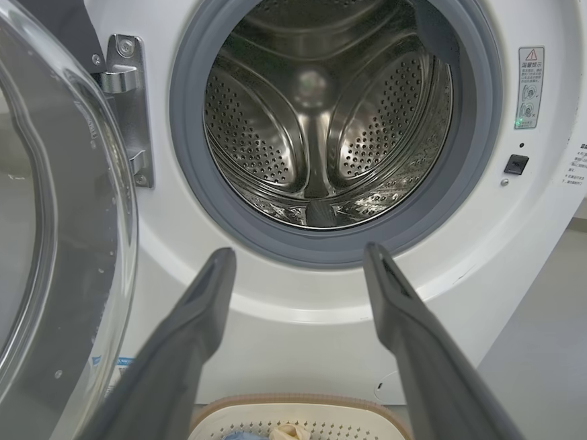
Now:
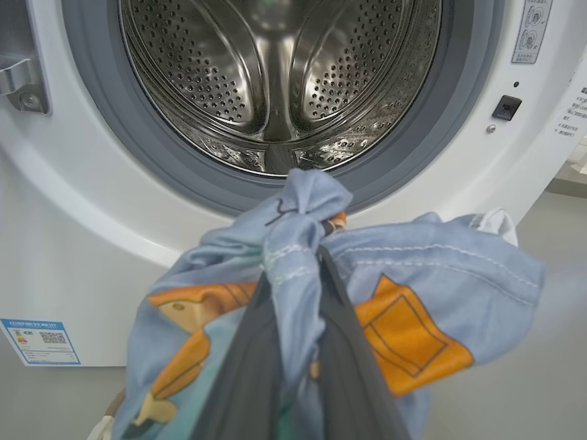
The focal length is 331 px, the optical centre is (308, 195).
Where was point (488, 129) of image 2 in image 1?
[502, 183]
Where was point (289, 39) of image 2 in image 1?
[326, 114]
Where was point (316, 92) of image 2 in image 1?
[350, 154]
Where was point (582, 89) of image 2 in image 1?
[581, 145]
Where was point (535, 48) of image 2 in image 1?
[534, 115]
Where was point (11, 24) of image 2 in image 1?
[136, 127]
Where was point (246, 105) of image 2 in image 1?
[289, 169]
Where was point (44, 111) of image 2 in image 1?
[150, 186]
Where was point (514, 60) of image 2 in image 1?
[516, 126]
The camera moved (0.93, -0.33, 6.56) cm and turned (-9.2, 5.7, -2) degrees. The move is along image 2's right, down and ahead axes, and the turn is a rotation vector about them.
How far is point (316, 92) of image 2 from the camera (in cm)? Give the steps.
Same point in image 1: (350, 154)
Lens distortion: small
Corrected for the turn = (350, 154) rotated by (9.2, -5.7, 2) degrees = (320, 100)
Parallax in y = 100 - 92 = 8 px, too small to triangulate
Estimated depth ~ 60.2 cm
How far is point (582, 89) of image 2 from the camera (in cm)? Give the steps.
Same point in image 1: (581, 145)
Lens distortion: too large to triangulate
Estimated depth ~ 28.5 cm
